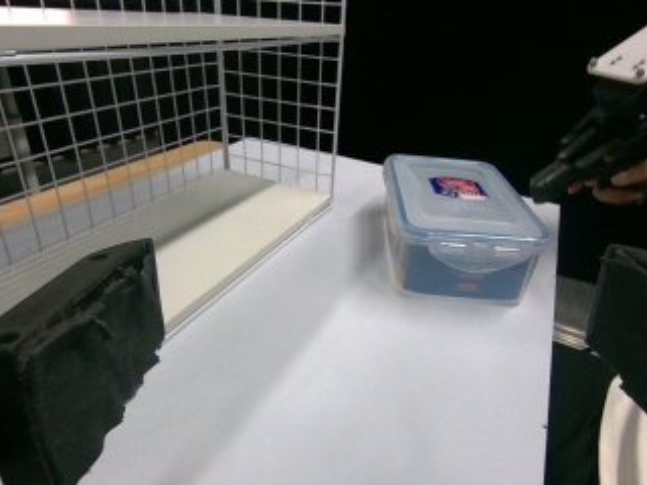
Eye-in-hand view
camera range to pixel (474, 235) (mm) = 337
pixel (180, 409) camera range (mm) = 262
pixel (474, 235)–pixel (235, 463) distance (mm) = 229
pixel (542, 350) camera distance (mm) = 323
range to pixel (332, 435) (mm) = 251
